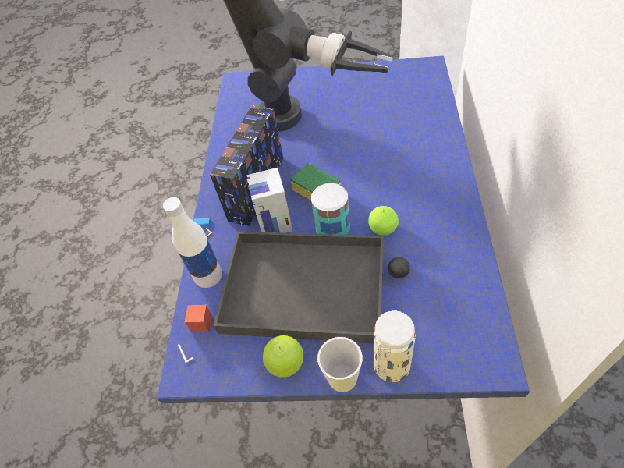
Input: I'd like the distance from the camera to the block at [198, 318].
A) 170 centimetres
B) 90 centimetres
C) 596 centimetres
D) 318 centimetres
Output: B
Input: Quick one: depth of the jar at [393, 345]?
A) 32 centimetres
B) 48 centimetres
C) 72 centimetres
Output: C
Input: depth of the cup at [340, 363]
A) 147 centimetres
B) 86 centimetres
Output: B
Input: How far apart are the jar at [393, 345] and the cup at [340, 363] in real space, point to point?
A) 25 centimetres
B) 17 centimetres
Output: B
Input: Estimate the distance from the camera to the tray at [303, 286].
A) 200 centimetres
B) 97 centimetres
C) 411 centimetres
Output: B
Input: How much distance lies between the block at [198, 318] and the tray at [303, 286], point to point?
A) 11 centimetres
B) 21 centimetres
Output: B
